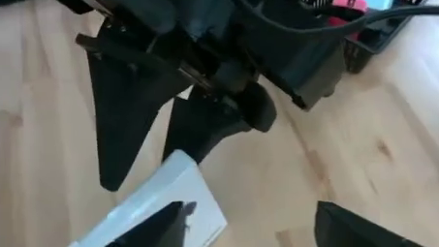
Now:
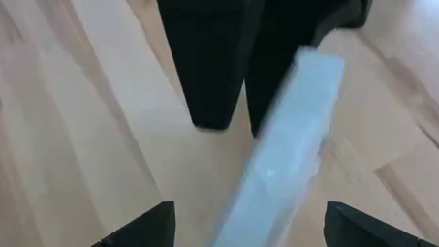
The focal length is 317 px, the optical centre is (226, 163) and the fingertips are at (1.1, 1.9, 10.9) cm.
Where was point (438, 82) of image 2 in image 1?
[339, 178]
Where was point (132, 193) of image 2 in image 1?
[97, 206]
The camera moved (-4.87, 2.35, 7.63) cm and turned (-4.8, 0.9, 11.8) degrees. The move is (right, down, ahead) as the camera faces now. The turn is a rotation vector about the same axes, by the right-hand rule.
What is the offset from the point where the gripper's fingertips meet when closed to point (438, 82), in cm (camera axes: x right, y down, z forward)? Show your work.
Match in image 1: (339, 178)
Lens distortion: small
Without the rotation = (339, 178) rotated by (4.8, -0.9, -11.8) degrees = (332, 129)
Parallax in x = 332 - 438 = -106 px
Pixels from centre = 332 - 226 = 106 px
Depth = (focal length * move right - pixels from centre * move ahead) / parallax = (317 * (-4.87) - 106 * 7.63) / (-106) = (-1543.79 - 808.78) / (-106) = -2352.57 / (-106) = 22.2 cm
Right of the camera ≈ 15.1 cm
Down from the camera ≈ -5.7 cm
From the fingertips = (right, down, depth) - fingertips = (15.1, -5.7, 22.2) - (1.1, 1.9, 10.9) = (14.0, -7.6, 11.3) cm
If I closed now, would that point be between the fingertips? no
